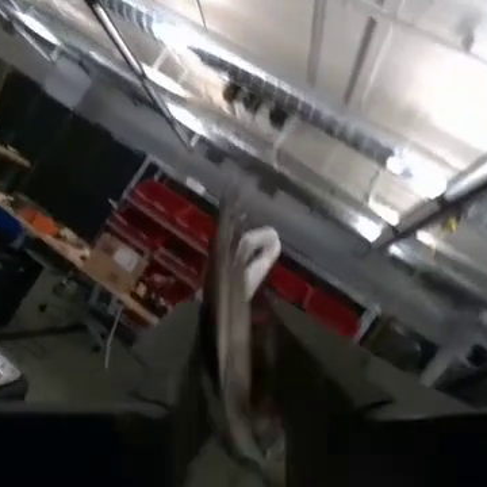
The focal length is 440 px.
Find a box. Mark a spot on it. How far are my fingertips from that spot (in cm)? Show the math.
Where the fingertips would meet: at (240, 324), depth ≈ 11.0 cm
Box: at (114, 264), depth ≈ 296.6 cm
Forward = object depth - fingertip depth = 296.6 - 11.0 = 285.6 cm
Right of the fingertips ≈ -59.1 cm
Down from the fingertips ≈ 9.6 cm
Straight-line distance = sqrt(forward^2 + right^2 + down^2) = sqrt(285.6^2 + (-59.1)^2 + 9.6^2) = 291.8 cm
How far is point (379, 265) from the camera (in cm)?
476.6
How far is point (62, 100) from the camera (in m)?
4.867
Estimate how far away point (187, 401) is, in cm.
7.4
